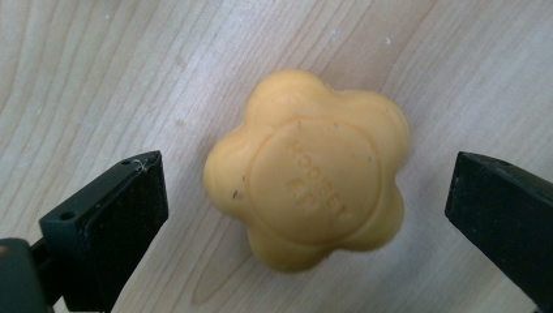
- the yellow flower-shaped soap bar span across: 64 millimeters
- the yellow flower-shaped soap bar camera range: 79 millimeters
